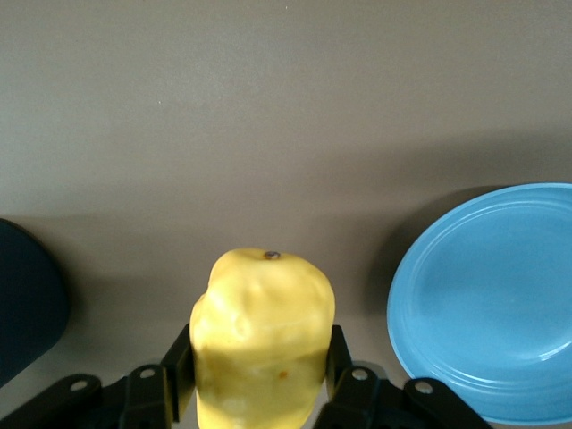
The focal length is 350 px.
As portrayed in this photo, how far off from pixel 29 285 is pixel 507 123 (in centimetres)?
41.2

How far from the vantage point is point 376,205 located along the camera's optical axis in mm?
271

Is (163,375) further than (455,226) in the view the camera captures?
No

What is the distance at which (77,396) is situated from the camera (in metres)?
0.102

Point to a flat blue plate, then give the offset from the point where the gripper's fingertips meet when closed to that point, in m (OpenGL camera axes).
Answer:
(492, 305), offset (0.173, -0.011, -0.109)

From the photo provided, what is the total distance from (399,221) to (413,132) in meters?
0.068

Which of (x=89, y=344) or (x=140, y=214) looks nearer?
(x=140, y=214)

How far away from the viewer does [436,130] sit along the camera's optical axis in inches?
9.83

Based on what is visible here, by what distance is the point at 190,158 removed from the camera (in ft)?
0.942

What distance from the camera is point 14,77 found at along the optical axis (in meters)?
0.293

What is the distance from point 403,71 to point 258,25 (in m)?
0.110

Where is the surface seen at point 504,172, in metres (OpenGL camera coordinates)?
(0.158, 0.031, -0.250)

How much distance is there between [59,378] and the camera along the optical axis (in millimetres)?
383

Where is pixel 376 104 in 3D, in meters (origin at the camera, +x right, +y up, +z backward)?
(0.065, 0.082, -0.252)

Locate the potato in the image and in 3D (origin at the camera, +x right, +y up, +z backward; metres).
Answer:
(261, 335), at (-0.009, -0.040, -0.117)

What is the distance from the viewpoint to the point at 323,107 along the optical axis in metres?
0.259

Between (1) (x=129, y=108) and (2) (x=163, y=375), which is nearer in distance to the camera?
(2) (x=163, y=375)

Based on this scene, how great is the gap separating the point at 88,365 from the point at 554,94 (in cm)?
48.4

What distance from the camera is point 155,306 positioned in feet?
1.096
